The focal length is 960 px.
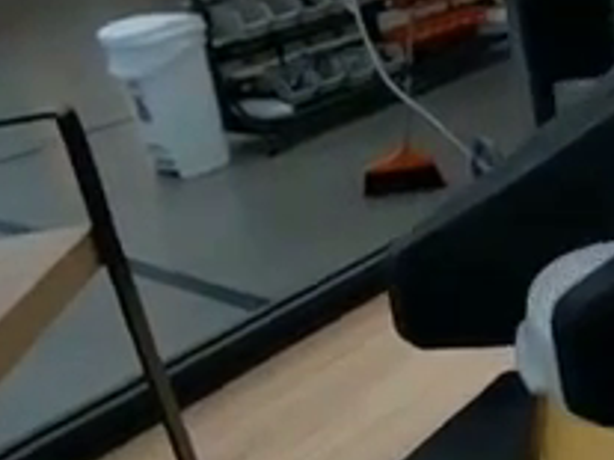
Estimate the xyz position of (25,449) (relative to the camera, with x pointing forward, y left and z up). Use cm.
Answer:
(46.2, 11.9, -9.7)

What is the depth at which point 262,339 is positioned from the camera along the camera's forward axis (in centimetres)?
52.6

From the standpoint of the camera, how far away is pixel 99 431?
47.8 cm

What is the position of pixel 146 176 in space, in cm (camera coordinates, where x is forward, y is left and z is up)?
(404.3, 59.2, 20.6)

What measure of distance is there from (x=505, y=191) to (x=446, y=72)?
413.4 cm

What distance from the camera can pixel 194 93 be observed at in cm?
388.5

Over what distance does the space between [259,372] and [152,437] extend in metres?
0.063

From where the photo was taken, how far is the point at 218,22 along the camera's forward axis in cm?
396.6

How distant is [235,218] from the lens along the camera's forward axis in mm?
3400

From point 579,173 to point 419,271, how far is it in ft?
0.072

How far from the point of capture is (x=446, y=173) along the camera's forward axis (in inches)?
128.12

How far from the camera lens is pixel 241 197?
141.50 inches

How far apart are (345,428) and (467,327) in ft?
1.111

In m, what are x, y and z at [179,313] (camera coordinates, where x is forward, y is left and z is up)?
(2.731, 0.321, -0.223)

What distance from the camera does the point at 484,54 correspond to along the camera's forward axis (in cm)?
418.7

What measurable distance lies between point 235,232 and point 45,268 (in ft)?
9.894

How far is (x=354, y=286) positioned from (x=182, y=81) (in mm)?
3388

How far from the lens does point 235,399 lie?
49.0cm
